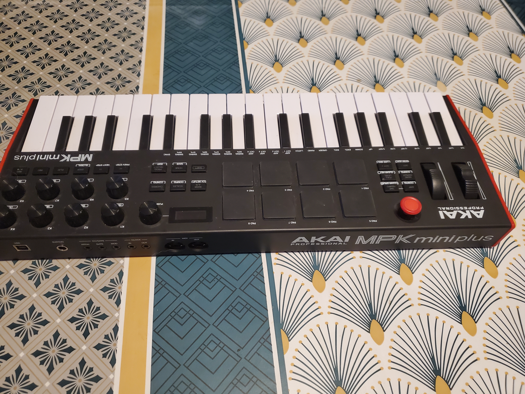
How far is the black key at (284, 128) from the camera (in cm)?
40.5
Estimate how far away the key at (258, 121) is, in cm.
41.8
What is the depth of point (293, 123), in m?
0.416
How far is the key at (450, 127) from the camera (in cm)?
42.9
